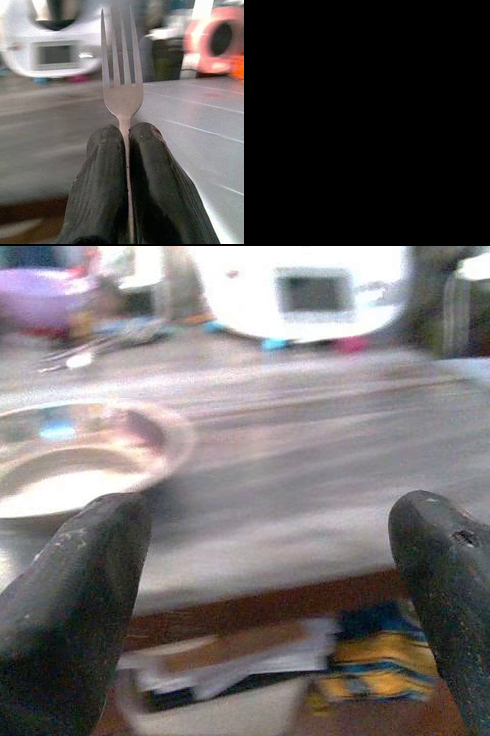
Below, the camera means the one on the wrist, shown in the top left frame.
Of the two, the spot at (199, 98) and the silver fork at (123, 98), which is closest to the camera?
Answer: the silver fork at (123, 98)
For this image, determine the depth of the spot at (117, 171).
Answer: 6.4 centimetres
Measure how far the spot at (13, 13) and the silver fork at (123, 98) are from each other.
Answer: 64.6 centimetres
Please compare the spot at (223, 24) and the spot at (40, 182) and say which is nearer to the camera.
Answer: the spot at (40, 182)
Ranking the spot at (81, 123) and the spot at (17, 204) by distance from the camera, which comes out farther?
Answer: the spot at (81, 123)
